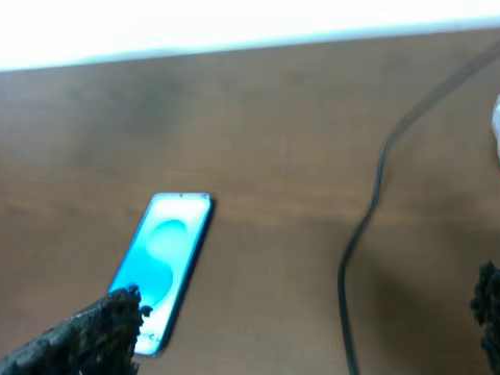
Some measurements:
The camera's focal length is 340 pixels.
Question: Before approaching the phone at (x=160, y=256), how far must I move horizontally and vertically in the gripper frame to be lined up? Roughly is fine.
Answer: Left by 13 cm; down by 12 cm.

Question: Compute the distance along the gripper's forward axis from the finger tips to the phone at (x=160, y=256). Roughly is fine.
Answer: About 19 cm.

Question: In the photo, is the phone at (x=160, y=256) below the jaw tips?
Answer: No.

